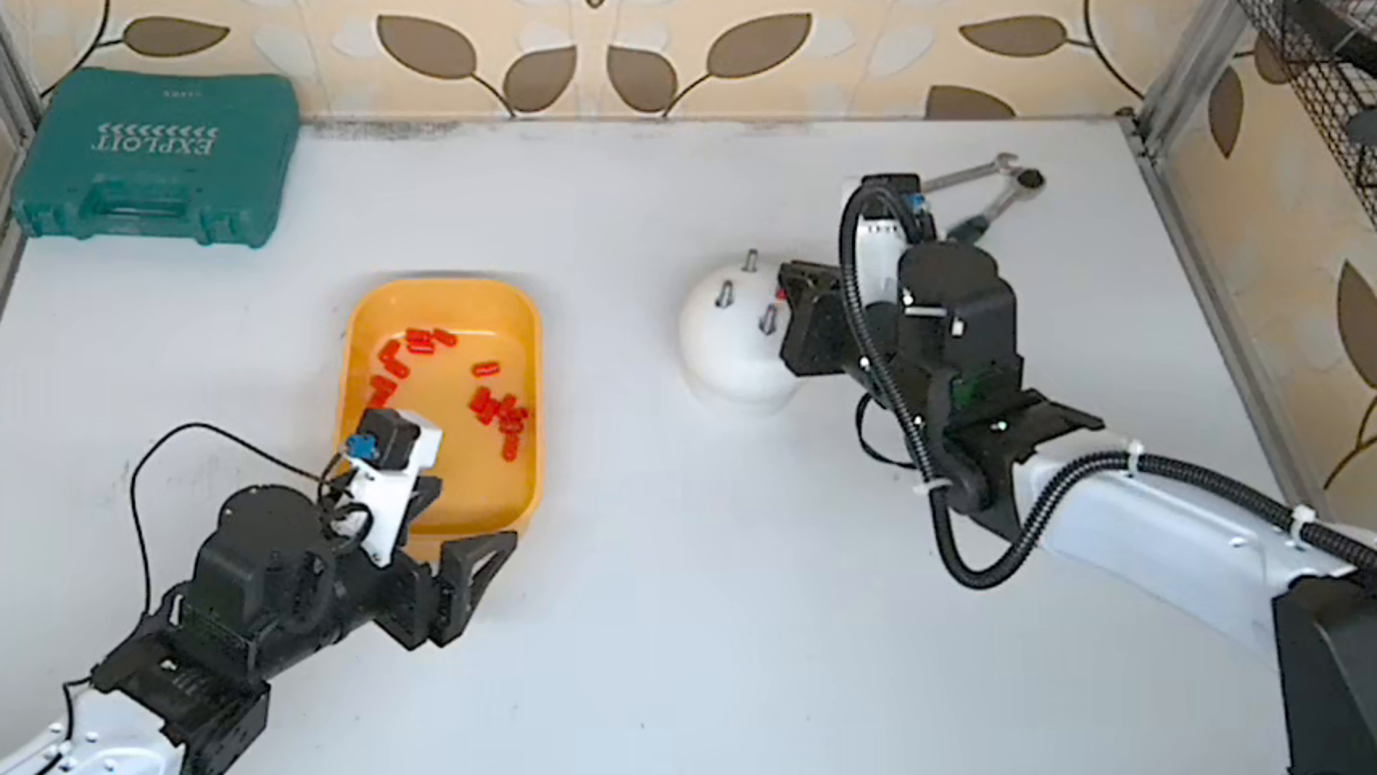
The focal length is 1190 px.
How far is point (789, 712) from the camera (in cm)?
85.7
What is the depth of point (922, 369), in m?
0.707
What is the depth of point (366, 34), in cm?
118.6
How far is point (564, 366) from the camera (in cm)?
106.7
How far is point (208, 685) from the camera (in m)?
0.641
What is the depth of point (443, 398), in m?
1.023
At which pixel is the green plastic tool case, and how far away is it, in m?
(213, 158), 1.140 m
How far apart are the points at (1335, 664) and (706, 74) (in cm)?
85.4
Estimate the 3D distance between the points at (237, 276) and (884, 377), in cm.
61.1
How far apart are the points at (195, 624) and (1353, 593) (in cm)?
54.6
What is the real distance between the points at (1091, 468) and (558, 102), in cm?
74.6
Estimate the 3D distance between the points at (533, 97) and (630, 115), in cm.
10.5
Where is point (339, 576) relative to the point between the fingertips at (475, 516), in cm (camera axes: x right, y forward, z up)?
-7.9, -10.4, -1.2
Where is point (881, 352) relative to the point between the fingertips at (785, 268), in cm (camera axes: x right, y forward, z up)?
3.3, -13.2, -5.2
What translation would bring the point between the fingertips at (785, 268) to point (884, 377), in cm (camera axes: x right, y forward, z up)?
3.1, -14.6, -6.7
